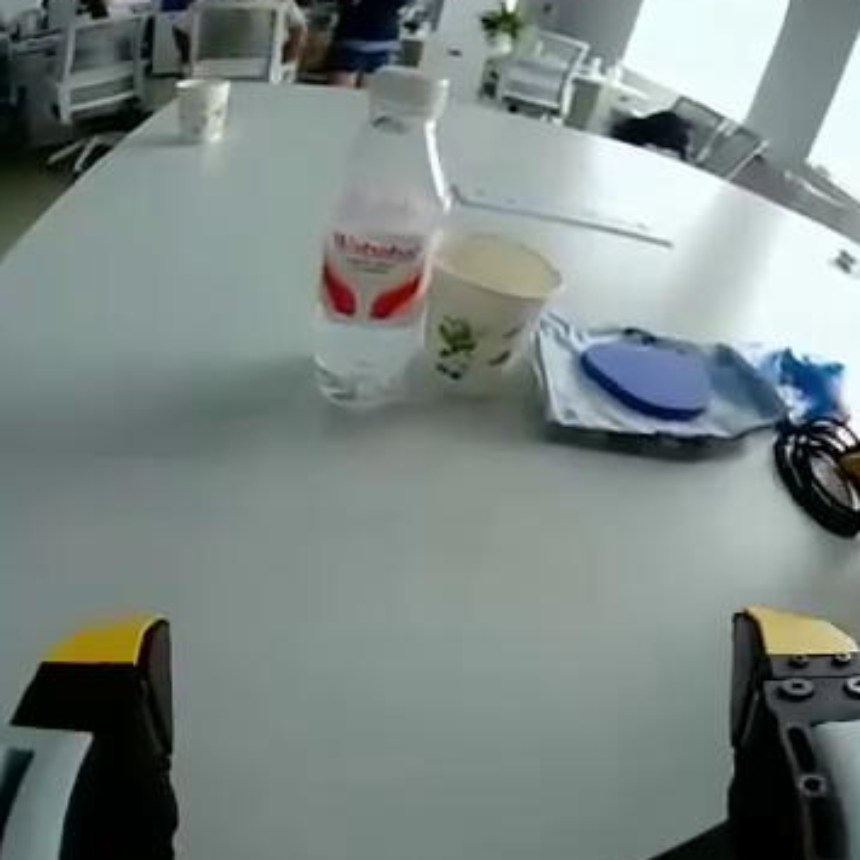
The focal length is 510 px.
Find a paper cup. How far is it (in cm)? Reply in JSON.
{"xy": [490, 291], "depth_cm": 24.6}
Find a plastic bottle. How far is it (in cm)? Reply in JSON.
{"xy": [388, 219], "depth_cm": 20.5}
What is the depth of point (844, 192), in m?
1.74
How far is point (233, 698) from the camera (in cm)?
16.3
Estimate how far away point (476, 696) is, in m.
0.18
